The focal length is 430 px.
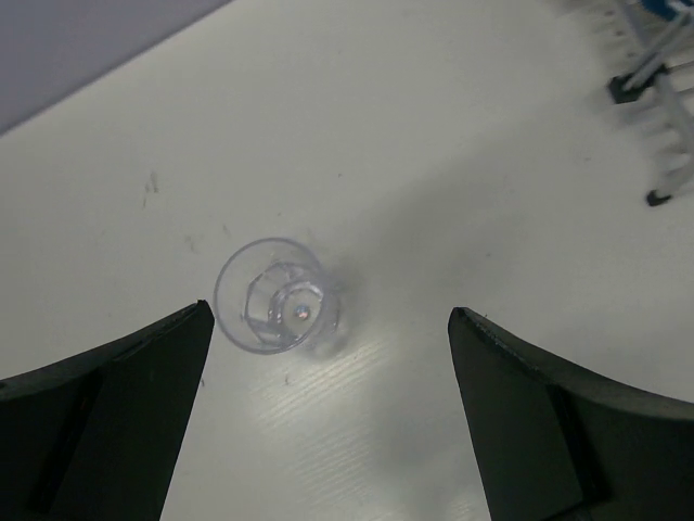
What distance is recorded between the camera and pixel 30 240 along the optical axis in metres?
0.459

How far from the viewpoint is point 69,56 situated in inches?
18.68

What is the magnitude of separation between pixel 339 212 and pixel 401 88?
5.75 inches

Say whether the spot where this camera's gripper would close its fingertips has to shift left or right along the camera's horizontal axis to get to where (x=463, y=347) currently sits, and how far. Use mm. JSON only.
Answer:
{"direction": "right", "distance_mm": 43}

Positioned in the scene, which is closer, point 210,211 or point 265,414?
point 265,414

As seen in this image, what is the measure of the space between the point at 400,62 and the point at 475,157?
0.135m

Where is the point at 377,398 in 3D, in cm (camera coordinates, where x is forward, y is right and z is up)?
(35.3, 2.7, -11.3)

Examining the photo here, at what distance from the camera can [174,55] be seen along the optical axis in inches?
19.48

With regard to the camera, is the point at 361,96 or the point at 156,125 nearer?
the point at 361,96

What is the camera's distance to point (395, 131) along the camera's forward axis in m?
0.418

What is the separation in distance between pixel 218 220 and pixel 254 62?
19.0cm

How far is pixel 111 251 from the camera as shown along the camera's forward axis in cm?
43.7

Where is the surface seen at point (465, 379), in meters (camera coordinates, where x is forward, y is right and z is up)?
(0.132, 0.038, -0.036)

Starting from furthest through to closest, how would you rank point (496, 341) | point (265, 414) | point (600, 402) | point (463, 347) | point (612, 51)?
1. point (612, 51)
2. point (265, 414)
3. point (463, 347)
4. point (496, 341)
5. point (600, 402)

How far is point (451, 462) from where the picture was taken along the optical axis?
1.083 feet

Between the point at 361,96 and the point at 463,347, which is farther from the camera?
the point at 361,96

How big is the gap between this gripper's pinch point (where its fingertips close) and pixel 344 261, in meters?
0.242

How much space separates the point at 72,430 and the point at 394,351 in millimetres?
303

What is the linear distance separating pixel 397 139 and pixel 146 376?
0.360 m

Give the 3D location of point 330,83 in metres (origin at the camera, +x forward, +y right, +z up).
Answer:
(0.447, -0.016, 0.190)

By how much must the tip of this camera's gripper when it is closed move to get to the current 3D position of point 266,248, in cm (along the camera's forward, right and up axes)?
(17.3, -5.4, 2.9)

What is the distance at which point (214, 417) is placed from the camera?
14.62 inches

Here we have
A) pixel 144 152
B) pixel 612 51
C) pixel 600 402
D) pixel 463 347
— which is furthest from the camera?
pixel 144 152

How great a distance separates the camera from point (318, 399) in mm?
361

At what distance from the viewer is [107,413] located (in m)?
0.086

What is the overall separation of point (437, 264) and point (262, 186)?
0.189 m

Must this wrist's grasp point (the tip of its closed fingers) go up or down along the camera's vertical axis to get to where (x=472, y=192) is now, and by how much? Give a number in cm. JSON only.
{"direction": "up", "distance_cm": 8.2}
